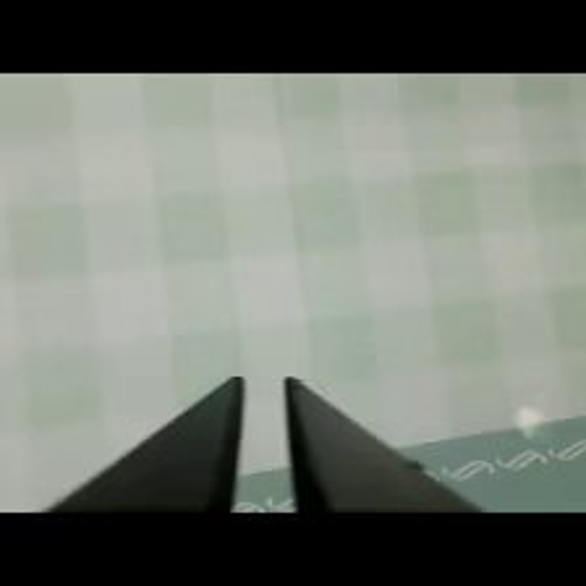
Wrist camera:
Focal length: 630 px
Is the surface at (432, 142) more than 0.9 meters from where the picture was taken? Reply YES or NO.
NO
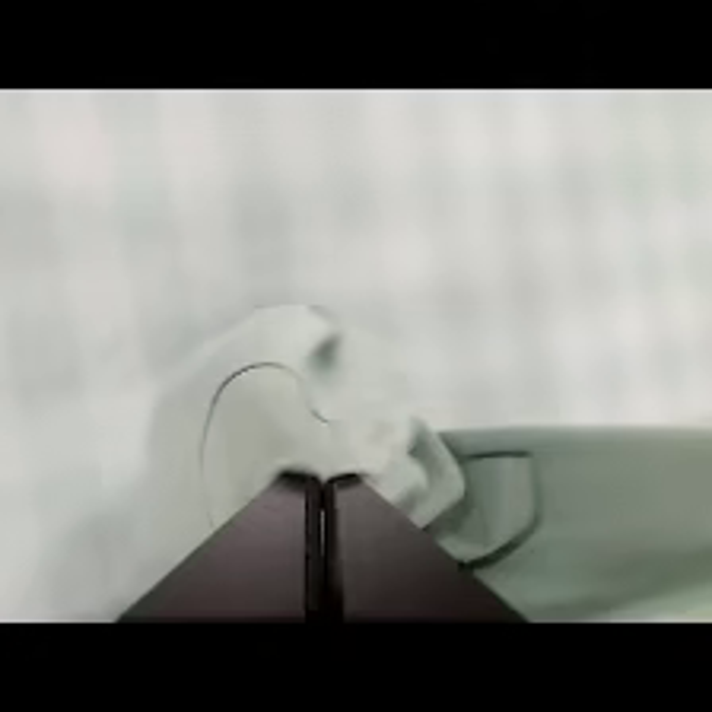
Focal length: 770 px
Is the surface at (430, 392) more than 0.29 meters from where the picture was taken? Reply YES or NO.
YES
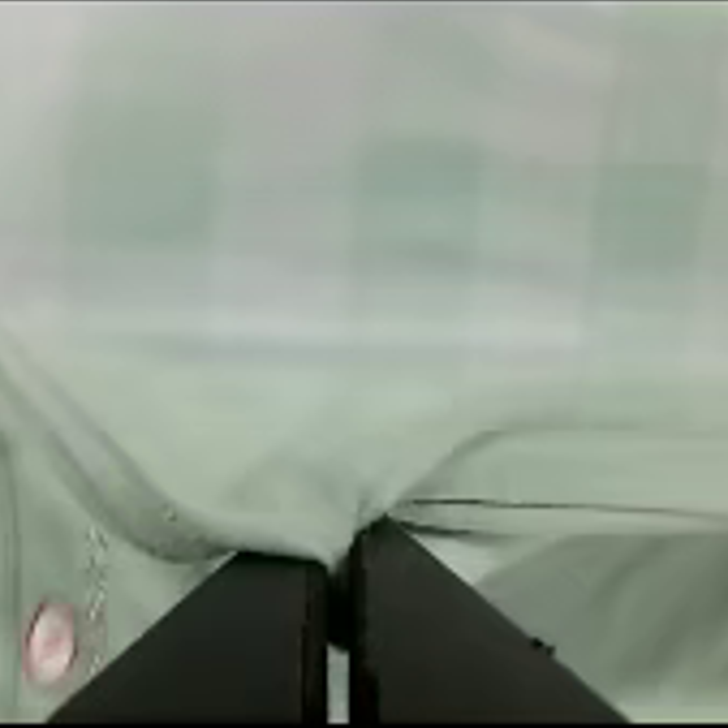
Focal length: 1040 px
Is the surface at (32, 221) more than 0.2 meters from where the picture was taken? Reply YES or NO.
YES
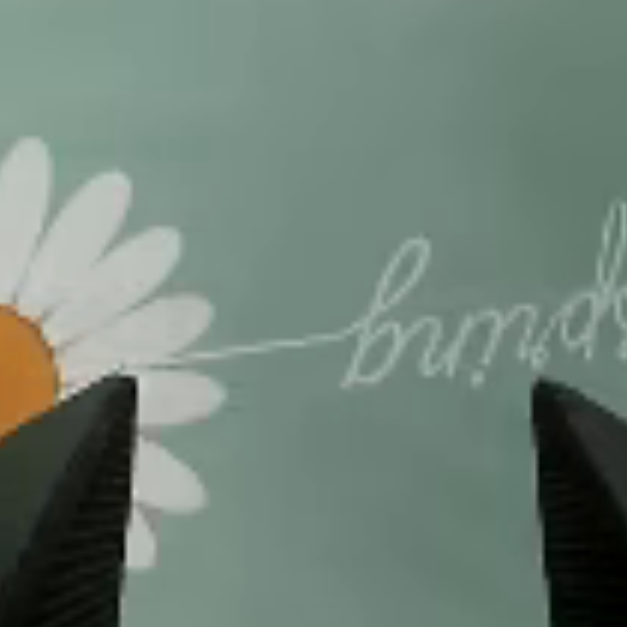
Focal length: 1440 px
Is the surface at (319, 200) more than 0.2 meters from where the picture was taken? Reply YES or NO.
YES
